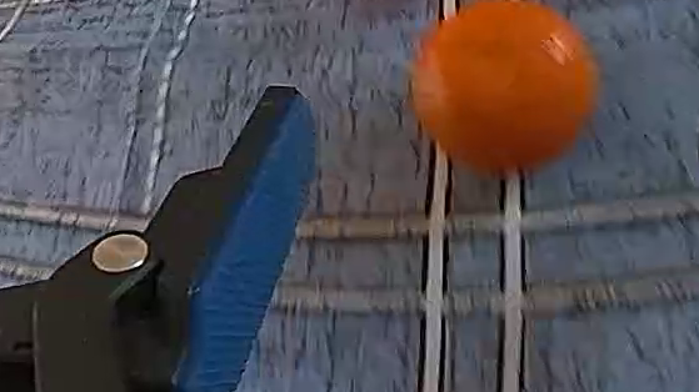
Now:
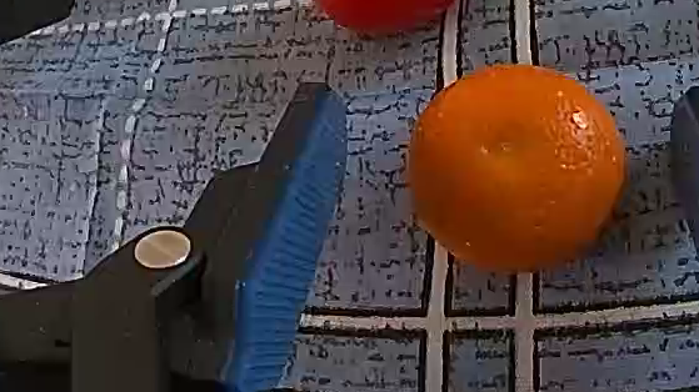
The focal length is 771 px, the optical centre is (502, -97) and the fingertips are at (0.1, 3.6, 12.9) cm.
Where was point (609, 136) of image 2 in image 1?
[585, 65]
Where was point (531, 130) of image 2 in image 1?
[518, 61]
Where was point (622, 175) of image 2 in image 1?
[595, 95]
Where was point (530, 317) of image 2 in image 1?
[518, 219]
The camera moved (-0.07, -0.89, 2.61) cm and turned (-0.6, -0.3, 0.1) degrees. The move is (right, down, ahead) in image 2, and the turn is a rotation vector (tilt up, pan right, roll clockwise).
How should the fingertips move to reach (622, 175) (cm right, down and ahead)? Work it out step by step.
Match in image 1: (595, 95)
Lens distortion: too large to triangulate
Depth: about 11.2 cm
Right of the camera: about 1.8 cm
Down from the camera: about 4.2 cm
From the fingertips = (right, down, depth) - fingertips = (1.8, 4.2, 11.2) - (0.1, 3.6, 12.9) = (1.7, 0.6, -1.7) cm
Is that point where the fingertips would close? yes
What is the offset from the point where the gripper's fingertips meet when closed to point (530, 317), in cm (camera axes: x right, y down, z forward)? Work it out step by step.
Match in image 1: (518, 219)
Lens distortion: too large to triangulate
Depth: about 11.1 cm
Right of the camera: about 0.5 cm
Down from the camera: about 6.7 cm
From the fingertips = (right, down, depth) - fingertips = (0.5, 6.7, 11.1) - (0.1, 3.6, 12.9) = (0.4, 3.1, -1.8) cm
Is that point where the fingertips would close? no
